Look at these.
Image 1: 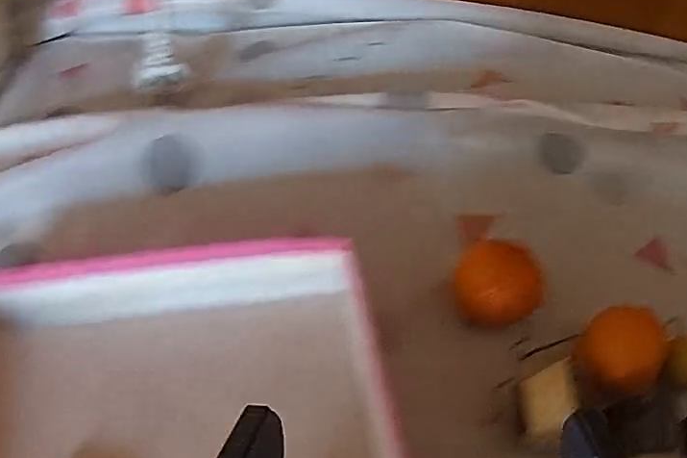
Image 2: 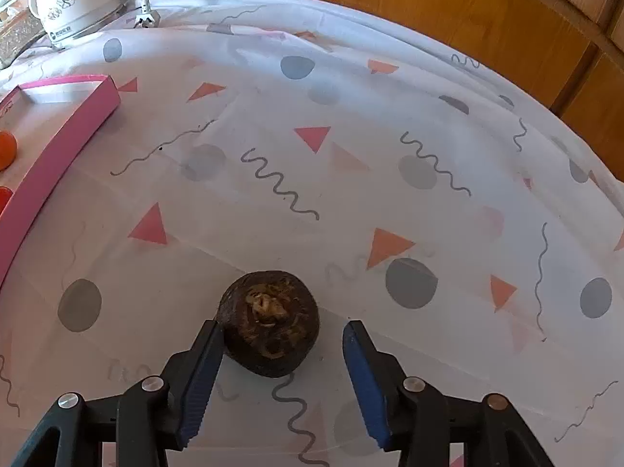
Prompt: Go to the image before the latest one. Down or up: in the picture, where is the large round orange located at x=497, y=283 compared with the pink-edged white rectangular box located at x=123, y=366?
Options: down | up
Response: up

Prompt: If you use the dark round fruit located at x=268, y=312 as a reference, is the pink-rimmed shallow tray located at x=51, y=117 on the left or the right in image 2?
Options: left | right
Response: left

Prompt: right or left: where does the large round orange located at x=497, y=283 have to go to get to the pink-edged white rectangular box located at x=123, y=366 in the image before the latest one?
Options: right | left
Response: left

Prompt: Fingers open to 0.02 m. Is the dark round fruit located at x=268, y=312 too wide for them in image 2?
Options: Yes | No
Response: Yes

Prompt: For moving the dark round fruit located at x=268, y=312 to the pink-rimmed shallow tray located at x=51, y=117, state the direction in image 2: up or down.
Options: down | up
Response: up

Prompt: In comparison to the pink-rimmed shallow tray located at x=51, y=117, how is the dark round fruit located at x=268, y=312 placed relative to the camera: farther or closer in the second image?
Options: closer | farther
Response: closer

